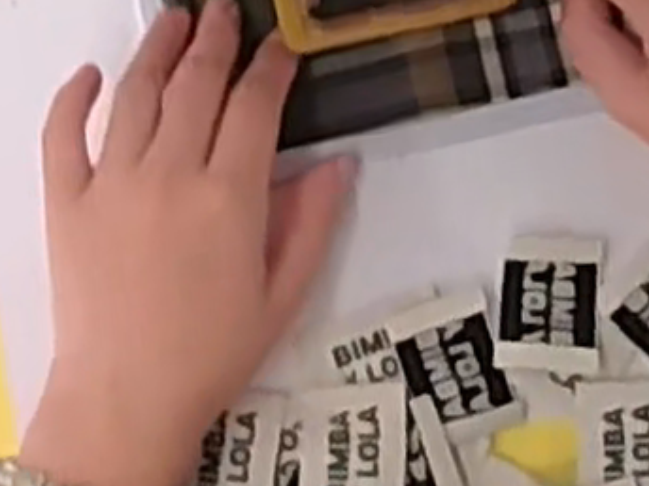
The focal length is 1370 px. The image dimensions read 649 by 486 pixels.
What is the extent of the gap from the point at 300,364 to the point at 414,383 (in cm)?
4.0

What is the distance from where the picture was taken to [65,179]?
0.44m

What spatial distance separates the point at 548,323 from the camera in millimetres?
464

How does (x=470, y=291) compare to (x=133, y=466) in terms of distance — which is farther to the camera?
(x=470, y=291)

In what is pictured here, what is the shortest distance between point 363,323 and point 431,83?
8.6 centimetres

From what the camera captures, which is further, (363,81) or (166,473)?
(363,81)

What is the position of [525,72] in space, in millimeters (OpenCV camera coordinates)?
(70, -59, 477)

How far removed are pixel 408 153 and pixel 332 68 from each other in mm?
40

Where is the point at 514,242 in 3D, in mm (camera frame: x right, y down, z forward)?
(64, 0, 465)

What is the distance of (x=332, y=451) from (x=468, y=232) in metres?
0.09

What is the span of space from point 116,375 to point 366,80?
0.14 meters

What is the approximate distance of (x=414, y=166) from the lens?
1.555ft

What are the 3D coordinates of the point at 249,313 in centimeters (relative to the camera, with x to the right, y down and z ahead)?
(-2.4, 2.2, 43.5)

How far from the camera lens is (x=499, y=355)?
1.513ft

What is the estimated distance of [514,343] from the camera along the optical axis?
462 millimetres

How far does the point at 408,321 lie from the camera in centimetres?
46.4

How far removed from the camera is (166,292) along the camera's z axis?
0.42 m

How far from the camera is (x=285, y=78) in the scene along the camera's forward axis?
45.8cm

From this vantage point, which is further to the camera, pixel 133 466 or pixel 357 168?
pixel 357 168

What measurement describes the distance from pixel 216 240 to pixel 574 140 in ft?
0.43

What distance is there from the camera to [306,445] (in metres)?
0.45
